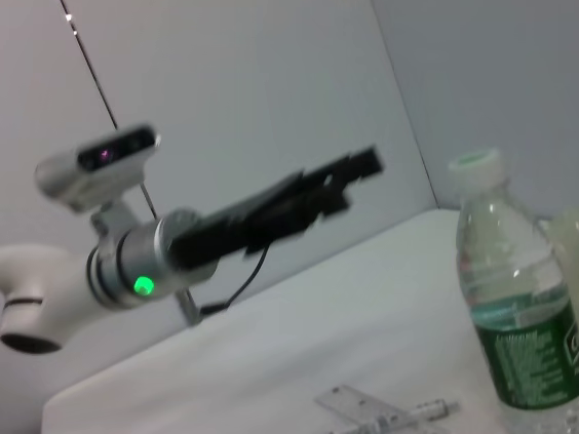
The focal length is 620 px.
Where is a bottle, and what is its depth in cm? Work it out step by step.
Pixel: (525, 337)
Edges: (468, 310), (567, 285)
Span in the image = √((567 - 468)² + (310 - 285)²) = 102 px
Actual span ≈ 5.8 cm
Depth = focal length · actual span / span in the image = 620 · 5.8 / 102 = 35.3 cm
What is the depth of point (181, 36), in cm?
81.3
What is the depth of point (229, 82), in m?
0.840
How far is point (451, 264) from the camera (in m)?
0.728
